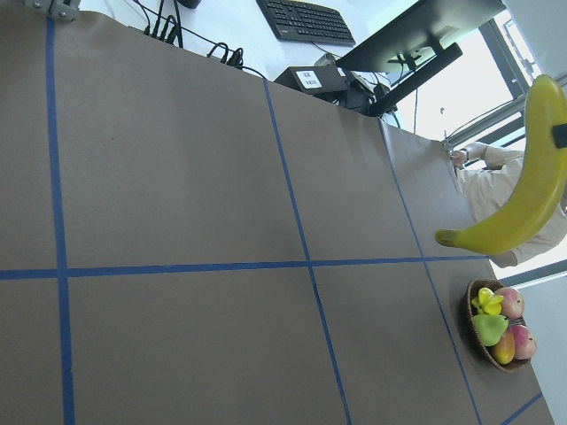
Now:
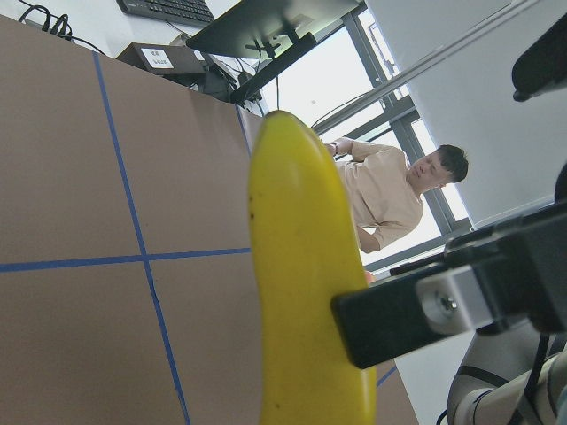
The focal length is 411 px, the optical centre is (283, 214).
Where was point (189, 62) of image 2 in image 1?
[335, 80]
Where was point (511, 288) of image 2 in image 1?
out of view
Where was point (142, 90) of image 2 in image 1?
[300, 111]
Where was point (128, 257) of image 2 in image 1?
[296, 262]
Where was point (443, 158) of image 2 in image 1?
out of view
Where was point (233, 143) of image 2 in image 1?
[376, 156]
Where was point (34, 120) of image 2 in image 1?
[225, 143]
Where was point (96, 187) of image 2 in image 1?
[270, 199]
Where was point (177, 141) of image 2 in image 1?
[330, 156]
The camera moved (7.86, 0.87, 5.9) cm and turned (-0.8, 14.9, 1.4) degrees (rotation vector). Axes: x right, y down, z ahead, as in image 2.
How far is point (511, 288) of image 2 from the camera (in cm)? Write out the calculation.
In image 1: out of view, so can't triangulate
Estimated depth ~ 11.0 cm
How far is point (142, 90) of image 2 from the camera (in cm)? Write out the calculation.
In image 1: (300, 111)
Lens distortion: small
Without the rotation = (300, 111) rotated by (0.8, -14.9, -1.4) degrees = (189, 103)
Parallax in x = 189 - 142 = 47 px
Pixels from centre = 189 - 283 = -94 px
Depth = (focal length * move right - pixels from centre * move ahead) / parallax = (411 * 7.86 - (-94) * 5.9) / 47 = (3230.46 - (-554.6)) / 47 = 3785.06 / 47 = 80.5 cm
